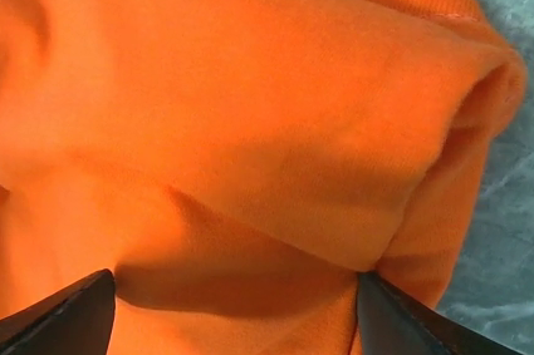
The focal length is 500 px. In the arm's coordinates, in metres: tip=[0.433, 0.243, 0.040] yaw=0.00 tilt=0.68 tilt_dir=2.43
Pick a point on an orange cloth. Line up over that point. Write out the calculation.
Orange cloth: at (236, 123)
Where the gripper would land: (233, 283)
Gap right in the picture ≈ 0.008 m
Gap up in the picture ≈ 0.051 m
Picture right, in the arm's axes = (cos(yaw), sin(yaw)) = (cos(0.00), sin(0.00)) = (1.000, 0.000)
Picture up, in the arm's axes = (-sin(yaw), cos(yaw)) = (0.000, 1.000)
Move = gap right · picture right + gap up · picture up = 0.008 · (1.000, 0.000) + 0.051 · (0.000, 1.000) = (0.008, 0.051) m
Target = tip + move = (0.433, 0.243) + (0.008, 0.051) = (0.441, 0.294) m
Distance to move = √(0.008² + 0.051²) = 0.052 m
Already lined up (within 0.02 m)? 0.052 ≥ 0.02, so no
